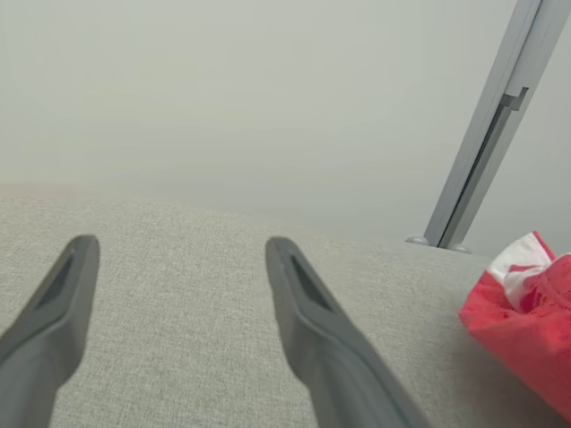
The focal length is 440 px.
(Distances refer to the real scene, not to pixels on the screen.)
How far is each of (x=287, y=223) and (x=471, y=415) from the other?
249 mm

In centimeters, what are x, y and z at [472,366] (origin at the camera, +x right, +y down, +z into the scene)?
(11.8, 9.9, 30.6)

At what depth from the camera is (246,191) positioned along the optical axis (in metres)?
0.77

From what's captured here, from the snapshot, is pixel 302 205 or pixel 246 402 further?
pixel 302 205

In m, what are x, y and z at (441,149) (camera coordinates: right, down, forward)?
(0.236, -0.098, 0.736)

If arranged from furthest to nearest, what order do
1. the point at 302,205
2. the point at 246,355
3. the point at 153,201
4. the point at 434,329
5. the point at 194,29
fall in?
the point at 302,205 > the point at 194,29 > the point at 153,201 > the point at 434,329 > the point at 246,355

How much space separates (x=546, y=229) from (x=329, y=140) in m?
0.38

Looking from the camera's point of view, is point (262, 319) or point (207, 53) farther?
point (207, 53)

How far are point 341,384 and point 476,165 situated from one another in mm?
754

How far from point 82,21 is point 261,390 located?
641mm

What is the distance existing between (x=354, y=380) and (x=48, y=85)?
77.4 centimetres

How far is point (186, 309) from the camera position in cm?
29.5

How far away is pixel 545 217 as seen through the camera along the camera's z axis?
30.76 inches

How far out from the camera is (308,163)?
74.4cm

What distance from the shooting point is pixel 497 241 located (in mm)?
798

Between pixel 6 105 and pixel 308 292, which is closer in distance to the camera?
pixel 308 292

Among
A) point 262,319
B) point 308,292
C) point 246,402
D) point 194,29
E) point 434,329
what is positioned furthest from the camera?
point 194,29

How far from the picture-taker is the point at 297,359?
84 mm

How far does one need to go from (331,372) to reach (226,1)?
26.15 inches

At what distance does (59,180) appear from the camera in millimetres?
755

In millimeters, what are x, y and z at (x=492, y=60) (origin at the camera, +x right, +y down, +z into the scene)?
(287, -216, 682)

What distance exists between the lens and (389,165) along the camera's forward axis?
0.74 m

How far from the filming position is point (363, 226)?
791 mm
